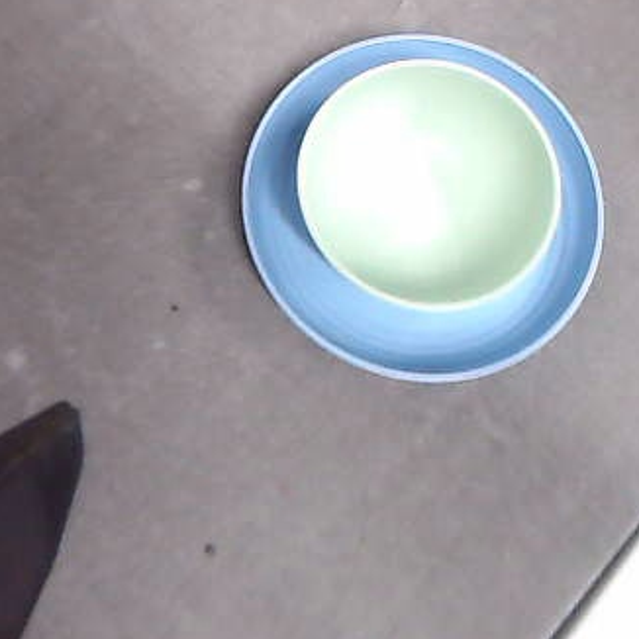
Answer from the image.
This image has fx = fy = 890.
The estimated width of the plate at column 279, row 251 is 20.0 centimeters.
